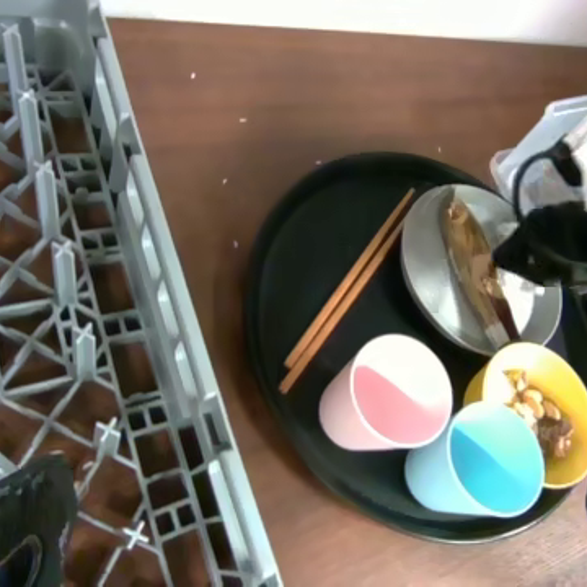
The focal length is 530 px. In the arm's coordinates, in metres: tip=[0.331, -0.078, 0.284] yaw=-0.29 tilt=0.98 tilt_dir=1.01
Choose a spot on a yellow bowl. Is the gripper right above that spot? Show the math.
Yellow bowl: pixel (553, 377)
Going straight down, the gripper lands at: (165, 536)
Error right in the picture ≈ 0.321 m
Error up in the picture ≈ 0.139 m
Picture right, in the arm's axes = (cos(yaw), sin(yaw)) = (cos(-0.29), sin(-0.29)) = (0.958, -0.286)
Picture up, in the arm's axes = (-sin(yaw), cos(yaw)) = (0.286, 0.958)
Move = error right × picture right + error up × picture up = 0.321 × (0.958, -0.286) + 0.139 × (0.286, 0.958) = (0.347, 0.041) m
Goal = tip + move = (0.331, -0.078) + (0.347, 0.041) = (0.678, -0.037) m
Length of the move = √(0.347² + 0.041²) = 0.349 m
Lined up (within 0.02 m)? 0.349 ≥ 0.02, so no
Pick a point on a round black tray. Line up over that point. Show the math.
Round black tray: pixel (322, 225)
Going straight down, the gripper lands at: (165, 536)
Error right in the picture ≈ 0.103 m
Error up in the picture ≈ 0.264 m
Picture right, in the arm's axes = (cos(yaw), sin(yaw)) = (cos(-0.29), sin(-0.29)) = (0.958, -0.286)
Picture up, in the arm's axes = (-sin(yaw), cos(yaw)) = (0.286, 0.958)
Move = error right × picture right + error up × picture up = 0.103 × (0.958, -0.286) + 0.264 × (0.286, 0.958) = (0.174, 0.223) m
Goal = tip + move = (0.331, -0.078) + (0.174, 0.223) = (0.505, 0.145) m
Length of the move = √(0.174² + 0.223²) = 0.283 m
Lined up before the move (within 0.02 m)? 0.283 ≥ 0.02, so no
